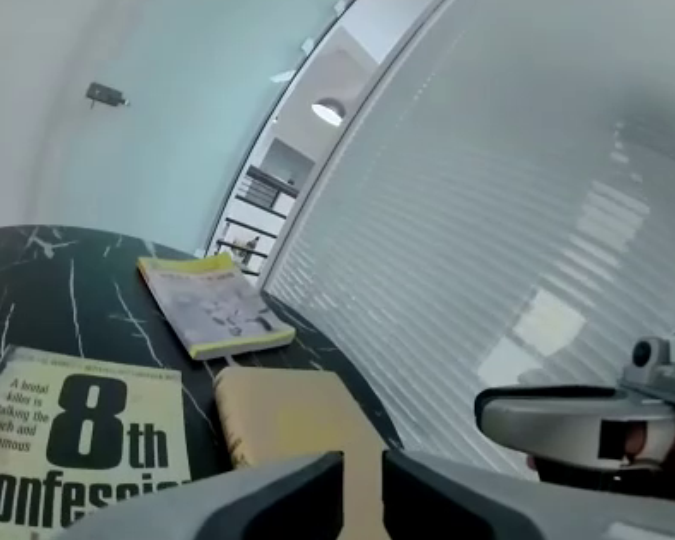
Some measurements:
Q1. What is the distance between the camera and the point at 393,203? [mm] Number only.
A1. 566

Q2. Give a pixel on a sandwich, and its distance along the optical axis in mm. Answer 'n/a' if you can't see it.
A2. n/a

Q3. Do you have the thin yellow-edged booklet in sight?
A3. yes

